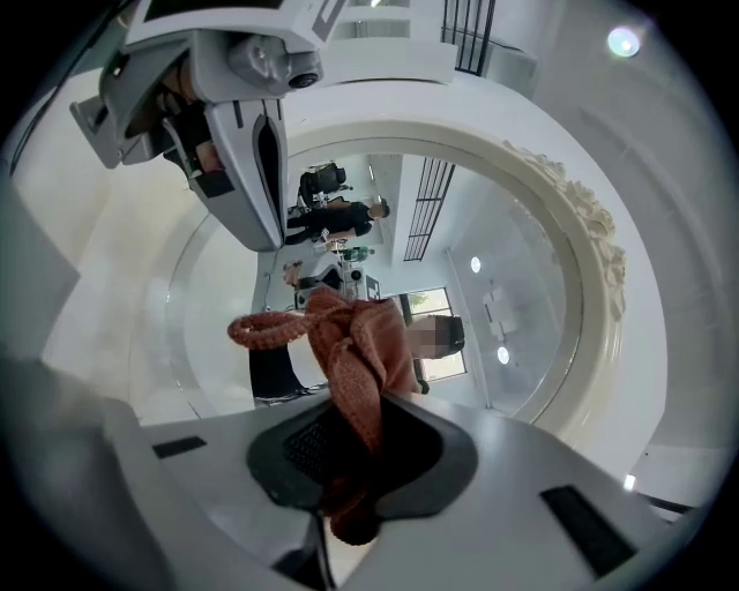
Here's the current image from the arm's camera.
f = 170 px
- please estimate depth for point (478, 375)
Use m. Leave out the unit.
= 5.30
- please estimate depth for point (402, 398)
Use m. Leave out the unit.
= 0.09
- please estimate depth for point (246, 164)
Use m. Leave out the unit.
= 0.06
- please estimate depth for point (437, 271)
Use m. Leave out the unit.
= 6.82
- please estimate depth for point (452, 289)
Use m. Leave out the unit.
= 6.66
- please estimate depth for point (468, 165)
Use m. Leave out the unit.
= 0.24
